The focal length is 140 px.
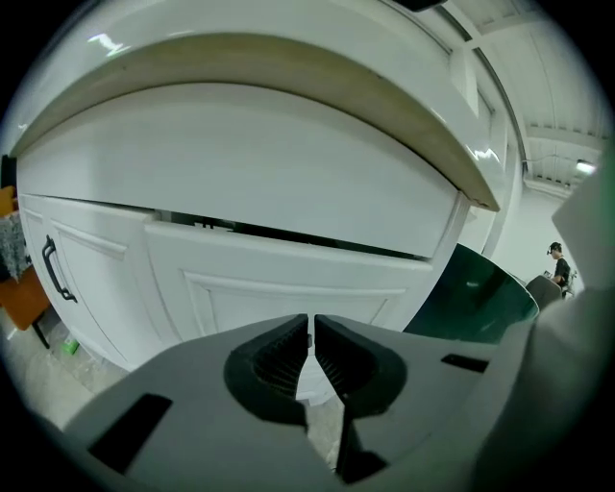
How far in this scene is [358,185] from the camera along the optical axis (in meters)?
0.102

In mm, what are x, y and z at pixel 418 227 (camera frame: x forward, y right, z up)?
(128, 113, 17)

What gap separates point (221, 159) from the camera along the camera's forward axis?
75mm

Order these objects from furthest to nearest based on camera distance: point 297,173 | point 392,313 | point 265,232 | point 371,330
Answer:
point 392,313 > point 265,232 > point 297,173 > point 371,330

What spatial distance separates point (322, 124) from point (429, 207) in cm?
12.9

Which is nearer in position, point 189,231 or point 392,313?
point 189,231

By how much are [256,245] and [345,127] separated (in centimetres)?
11.2

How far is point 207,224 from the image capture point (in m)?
0.108

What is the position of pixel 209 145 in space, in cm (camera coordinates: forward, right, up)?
(7.1, -6.3, 6.3)

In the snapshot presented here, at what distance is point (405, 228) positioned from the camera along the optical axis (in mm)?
125

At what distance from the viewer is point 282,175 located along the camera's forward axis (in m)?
0.090

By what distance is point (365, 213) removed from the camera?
0.112 meters

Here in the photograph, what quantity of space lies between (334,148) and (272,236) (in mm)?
83

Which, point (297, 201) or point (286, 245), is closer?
point (297, 201)

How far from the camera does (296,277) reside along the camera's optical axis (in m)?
0.126

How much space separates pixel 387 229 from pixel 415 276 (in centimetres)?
8.8

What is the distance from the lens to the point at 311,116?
7.7 centimetres

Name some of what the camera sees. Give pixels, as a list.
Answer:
- dark green bin (481, 298)
- black handle (52, 269)
- countertop (287, 62)
- white door (95, 288)
- drawer (287, 283)
